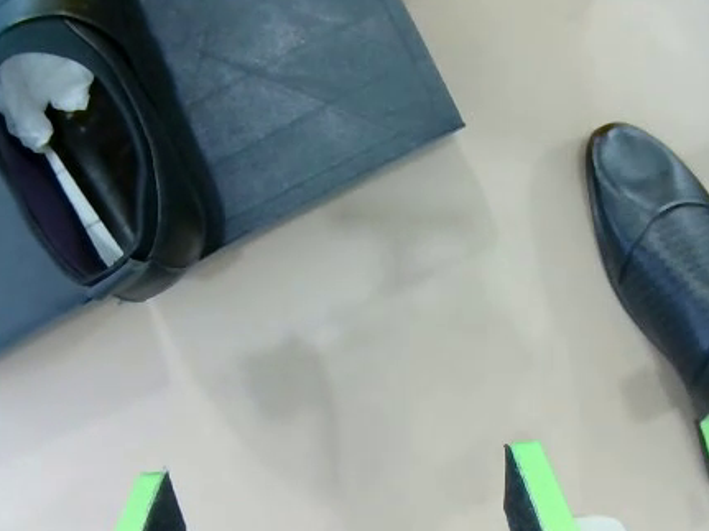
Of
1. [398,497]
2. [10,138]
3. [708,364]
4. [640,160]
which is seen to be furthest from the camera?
[398,497]

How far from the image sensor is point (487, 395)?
362mm

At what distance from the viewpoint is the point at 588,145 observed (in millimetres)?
350

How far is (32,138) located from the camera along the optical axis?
0.257 metres

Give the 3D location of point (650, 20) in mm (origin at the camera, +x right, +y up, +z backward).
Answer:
(204, 171, -355)

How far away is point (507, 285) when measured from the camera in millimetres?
362

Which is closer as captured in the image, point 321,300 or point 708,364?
point 708,364

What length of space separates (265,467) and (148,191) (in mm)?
220

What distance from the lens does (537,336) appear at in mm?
360

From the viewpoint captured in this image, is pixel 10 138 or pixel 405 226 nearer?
pixel 10 138

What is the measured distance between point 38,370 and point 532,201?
35.9 cm

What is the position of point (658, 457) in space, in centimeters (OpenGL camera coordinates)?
(20.5, -12.5, -35.0)

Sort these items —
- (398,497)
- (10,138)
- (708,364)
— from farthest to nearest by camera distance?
(398,497) > (708,364) > (10,138)

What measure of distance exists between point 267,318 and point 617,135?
24.7 cm

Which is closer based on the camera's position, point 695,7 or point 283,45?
point 283,45

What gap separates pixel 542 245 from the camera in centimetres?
36.1

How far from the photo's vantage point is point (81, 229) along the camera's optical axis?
27.7 cm

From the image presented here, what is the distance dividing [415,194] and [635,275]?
14.2cm

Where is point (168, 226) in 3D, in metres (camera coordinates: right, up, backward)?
(-0.077, 0.017, -0.240)

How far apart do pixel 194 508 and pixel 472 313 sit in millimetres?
228

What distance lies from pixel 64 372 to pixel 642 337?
0.393 meters

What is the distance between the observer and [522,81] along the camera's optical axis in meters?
0.363

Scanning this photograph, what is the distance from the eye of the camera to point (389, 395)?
367 millimetres
